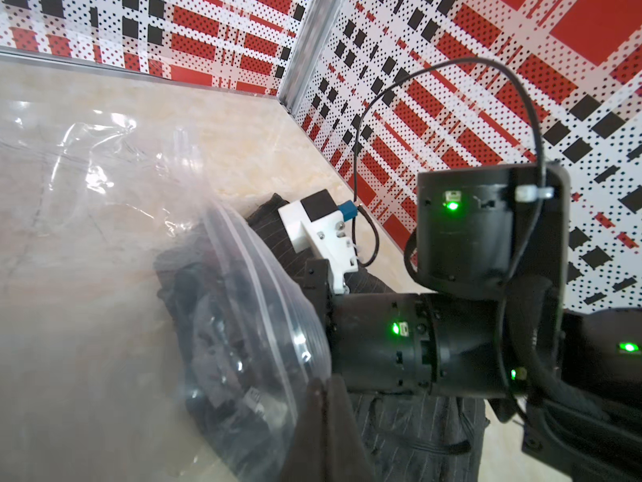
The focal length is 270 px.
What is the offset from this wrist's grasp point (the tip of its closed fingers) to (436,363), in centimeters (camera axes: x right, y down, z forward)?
(6.0, 1.1, 4.7)

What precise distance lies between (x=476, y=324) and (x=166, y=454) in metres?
0.199

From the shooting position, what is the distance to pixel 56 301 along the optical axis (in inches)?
7.41

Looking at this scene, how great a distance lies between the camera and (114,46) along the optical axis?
381 mm

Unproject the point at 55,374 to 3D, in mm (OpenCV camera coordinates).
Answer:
(-163, 76, 168)

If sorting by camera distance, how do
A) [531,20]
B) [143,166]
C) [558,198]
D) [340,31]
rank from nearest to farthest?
1. [558,198]
2. [143,166]
3. [531,20]
4. [340,31]

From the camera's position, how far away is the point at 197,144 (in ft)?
1.150

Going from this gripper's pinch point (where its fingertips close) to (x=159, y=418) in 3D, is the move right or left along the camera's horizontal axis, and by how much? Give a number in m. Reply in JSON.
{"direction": "left", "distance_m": 0.107}

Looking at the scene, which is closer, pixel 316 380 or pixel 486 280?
pixel 316 380

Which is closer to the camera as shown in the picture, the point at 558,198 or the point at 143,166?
the point at 558,198

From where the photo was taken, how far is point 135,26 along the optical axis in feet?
1.238

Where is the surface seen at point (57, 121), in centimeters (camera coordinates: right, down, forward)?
(-26.3, -11.1, 27.1)

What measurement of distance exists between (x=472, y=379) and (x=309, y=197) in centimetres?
15.6

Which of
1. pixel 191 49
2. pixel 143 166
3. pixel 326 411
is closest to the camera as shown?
pixel 326 411

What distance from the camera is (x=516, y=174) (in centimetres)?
11.7

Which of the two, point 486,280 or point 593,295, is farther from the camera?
point 593,295

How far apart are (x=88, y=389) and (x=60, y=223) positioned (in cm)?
12.8

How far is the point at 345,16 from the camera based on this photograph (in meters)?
0.486

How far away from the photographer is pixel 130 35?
38.2 centimetres

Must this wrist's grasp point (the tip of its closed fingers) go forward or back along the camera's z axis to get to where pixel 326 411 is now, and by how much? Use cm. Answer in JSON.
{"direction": "back", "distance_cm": 1.8}

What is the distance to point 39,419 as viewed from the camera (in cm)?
15.4

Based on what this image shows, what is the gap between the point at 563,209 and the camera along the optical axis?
11.2 cm

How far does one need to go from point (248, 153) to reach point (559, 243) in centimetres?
36.5

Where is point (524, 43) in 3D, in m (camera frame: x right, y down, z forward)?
(0.257, -0.232, 0.336)

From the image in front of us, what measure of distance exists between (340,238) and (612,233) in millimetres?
356

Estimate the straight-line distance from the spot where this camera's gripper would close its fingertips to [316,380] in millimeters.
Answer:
7

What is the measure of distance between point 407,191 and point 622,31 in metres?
0.290
